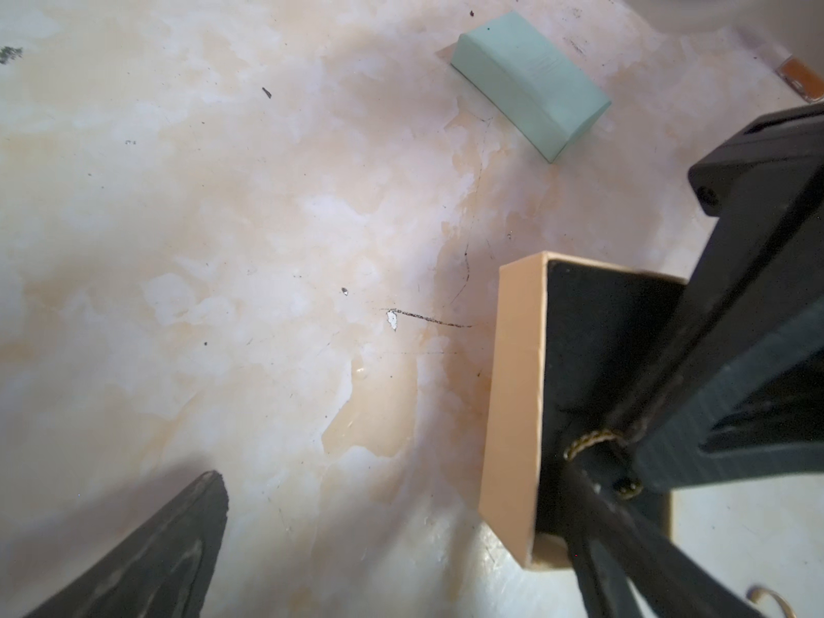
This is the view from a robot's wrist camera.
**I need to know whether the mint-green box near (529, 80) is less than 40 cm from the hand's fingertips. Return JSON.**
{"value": true}

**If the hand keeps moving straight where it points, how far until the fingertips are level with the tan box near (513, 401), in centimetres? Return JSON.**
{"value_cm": 1.6}

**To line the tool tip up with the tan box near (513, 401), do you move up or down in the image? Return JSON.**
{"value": "up"}

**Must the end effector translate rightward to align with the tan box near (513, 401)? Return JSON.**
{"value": true}

